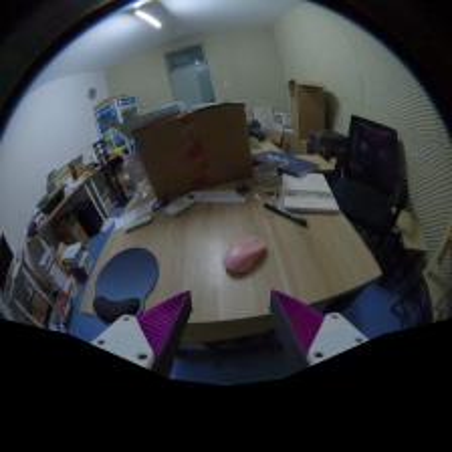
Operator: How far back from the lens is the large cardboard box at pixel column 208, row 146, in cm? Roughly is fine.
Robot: 59cm
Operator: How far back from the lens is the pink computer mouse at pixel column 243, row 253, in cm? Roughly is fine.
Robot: 37cm
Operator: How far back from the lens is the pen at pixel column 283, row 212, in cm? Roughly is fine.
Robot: 48cm
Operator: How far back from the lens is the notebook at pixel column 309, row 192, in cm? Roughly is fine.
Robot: 53cm
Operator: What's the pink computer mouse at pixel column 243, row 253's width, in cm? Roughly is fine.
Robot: 6cm
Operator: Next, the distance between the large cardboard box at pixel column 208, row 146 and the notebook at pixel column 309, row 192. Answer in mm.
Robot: 387mm
